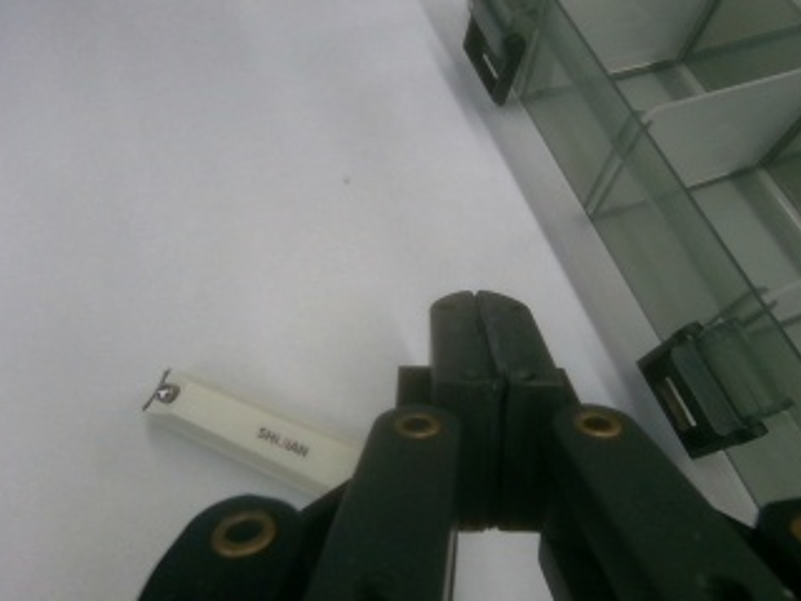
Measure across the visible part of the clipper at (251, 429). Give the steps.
True size ≈ 1.2 cm
Edges: (239, 459), (261, 408)
Size in pixels = √((261 - 239)² + (459 - 408)²) = 56 px
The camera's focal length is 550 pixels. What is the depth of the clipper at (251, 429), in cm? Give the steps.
Distance from the camera = focal length × true size / size in pixels = 550 × 1.2 / 56 = 11.8 cm
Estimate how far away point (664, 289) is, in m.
0.13
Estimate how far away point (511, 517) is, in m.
0.08
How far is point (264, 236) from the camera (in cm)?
15.3
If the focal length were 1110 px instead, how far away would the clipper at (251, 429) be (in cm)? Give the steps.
Distance from the camera = focal length × true size / size in pixels = 1110 × 1.2 / 56 = 23.8 cm
